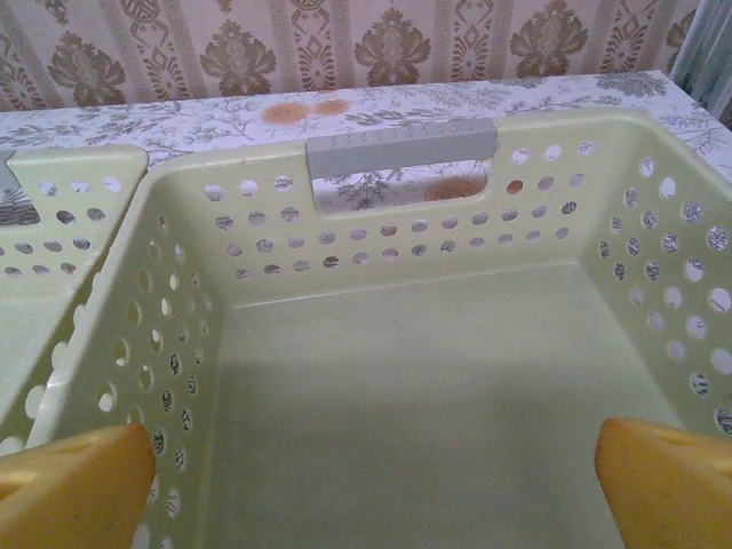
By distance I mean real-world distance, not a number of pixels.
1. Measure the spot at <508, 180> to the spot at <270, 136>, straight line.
approximately 22.1 cm
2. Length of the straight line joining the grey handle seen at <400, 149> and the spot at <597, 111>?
approximately 8.7 cm
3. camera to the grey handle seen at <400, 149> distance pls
approximately 18.4 cm
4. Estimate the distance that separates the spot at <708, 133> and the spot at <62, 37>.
approximately 53.4 cm
